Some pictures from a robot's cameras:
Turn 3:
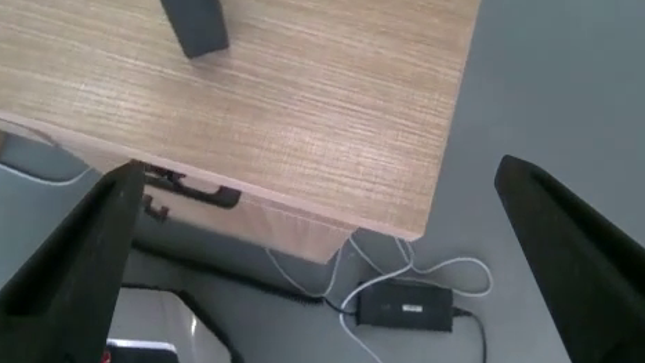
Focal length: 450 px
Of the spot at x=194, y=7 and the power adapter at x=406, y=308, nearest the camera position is the spot at x=194, y=7.
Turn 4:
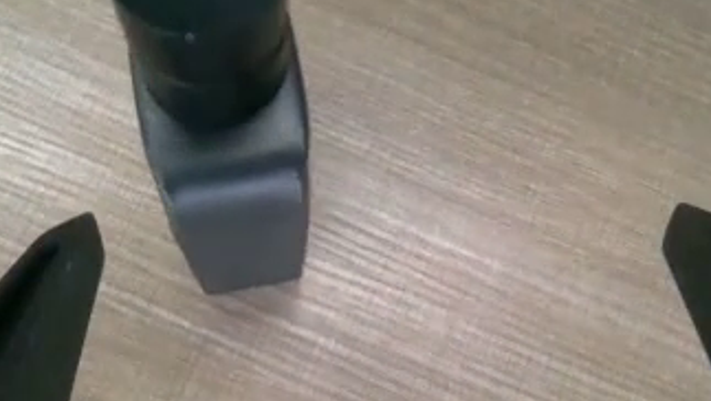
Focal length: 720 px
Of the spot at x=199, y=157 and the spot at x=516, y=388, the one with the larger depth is the spot at x=516, y=388.
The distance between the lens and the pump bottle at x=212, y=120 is 13.2 centimeters.
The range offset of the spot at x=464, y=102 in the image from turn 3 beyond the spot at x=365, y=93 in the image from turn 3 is 84.1 centimeters.
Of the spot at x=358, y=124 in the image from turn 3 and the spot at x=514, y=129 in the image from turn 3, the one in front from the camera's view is the spot at x=358, y=124 in the image from turn 3.
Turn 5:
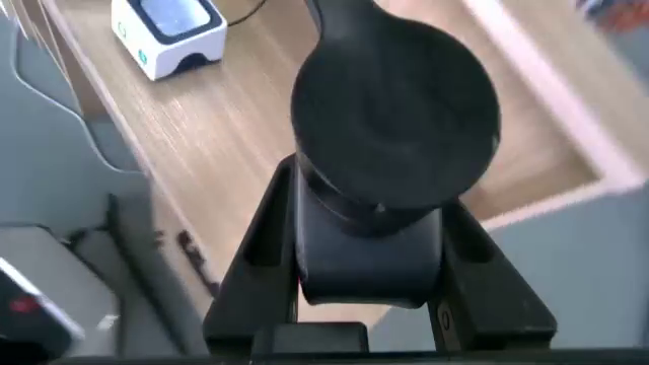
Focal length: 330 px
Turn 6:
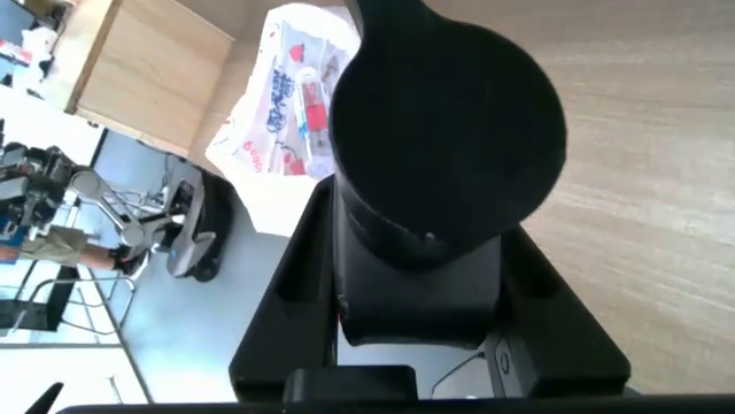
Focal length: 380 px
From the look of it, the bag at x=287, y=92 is 61.3 centimeters from the camera.
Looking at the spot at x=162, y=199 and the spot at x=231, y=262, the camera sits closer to the spot at x=231, y=262.
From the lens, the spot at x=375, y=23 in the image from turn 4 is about 27.2 centimeters away.
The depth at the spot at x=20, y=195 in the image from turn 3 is 96.8 centimeters.
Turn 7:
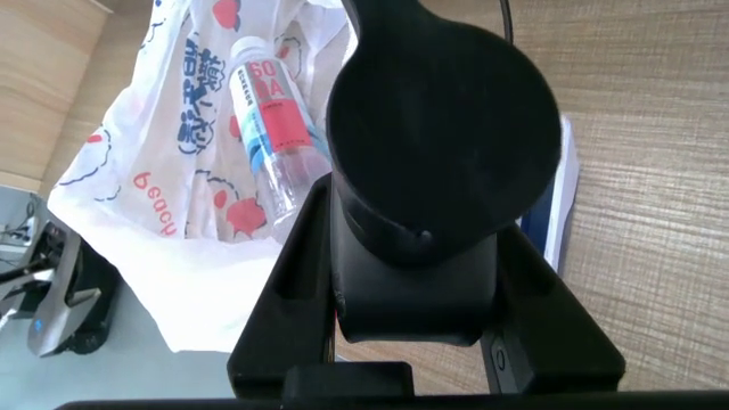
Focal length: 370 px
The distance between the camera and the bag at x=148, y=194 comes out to 32.1 centimeters.
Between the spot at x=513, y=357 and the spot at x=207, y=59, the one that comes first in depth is the spot at x=513, y=357.
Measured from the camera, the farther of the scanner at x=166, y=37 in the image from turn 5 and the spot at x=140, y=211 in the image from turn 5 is the spot at x=140, y=211 in the image from turn 5.
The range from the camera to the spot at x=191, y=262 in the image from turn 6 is 183.9 centimeters.
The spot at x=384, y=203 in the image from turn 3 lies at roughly 30.9 centimeters from the camera.
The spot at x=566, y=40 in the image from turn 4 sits 27.9 centimeters from the camera.
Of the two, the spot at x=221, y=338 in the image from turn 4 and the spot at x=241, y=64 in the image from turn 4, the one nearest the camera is the spot at x=241, y=64 in the image from turn 4.
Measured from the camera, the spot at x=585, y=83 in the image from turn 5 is 30.6 centimeters away.
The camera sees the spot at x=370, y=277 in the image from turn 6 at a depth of 7.9 centimeters.
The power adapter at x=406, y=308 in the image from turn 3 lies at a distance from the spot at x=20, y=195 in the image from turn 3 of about 90.8 centimeters.
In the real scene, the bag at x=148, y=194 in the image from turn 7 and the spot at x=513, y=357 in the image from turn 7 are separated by 32.9 centimeters, point to point.
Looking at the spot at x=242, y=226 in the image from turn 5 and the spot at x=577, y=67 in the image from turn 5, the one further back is the spot at x=242, y=226 in the image from turn 5.
